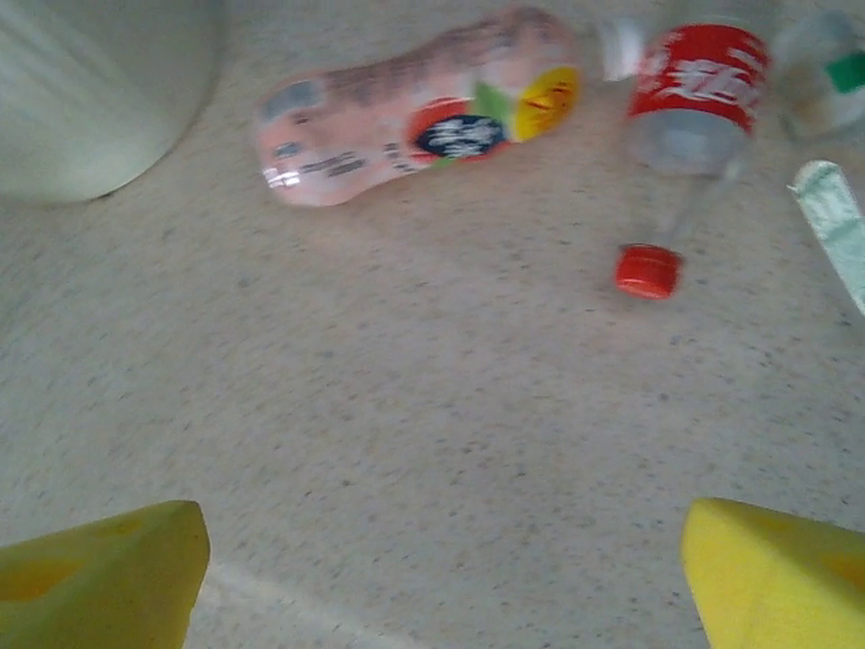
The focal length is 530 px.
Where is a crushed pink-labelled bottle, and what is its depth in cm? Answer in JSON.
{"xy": [500, 80], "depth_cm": 25.7}
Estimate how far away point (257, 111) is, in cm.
27.4
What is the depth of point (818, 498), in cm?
26.6
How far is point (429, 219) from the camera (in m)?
0.316
